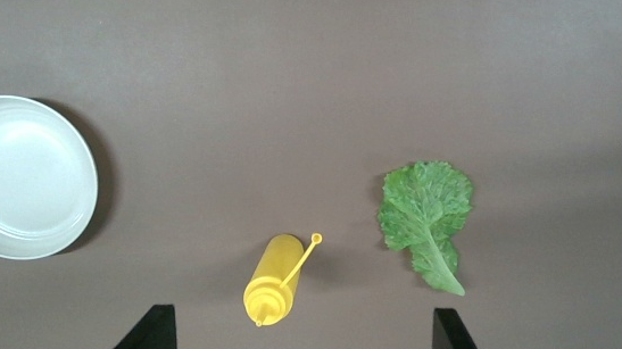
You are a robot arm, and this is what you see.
Lateral offset, tool tip to the green lettuce leaf?
A. 12.2 cm left
B. 12.2 cm right
Answer: B
In the photo, does the yellow squeeze bottle appear to the left of the hand?
A. No
B. Yes
Answer: B
Forward gap along the tool axis between gripper tips and the green lettuce leaf?
A. 19.7 cm
B. 36.6 cm
Answer: B
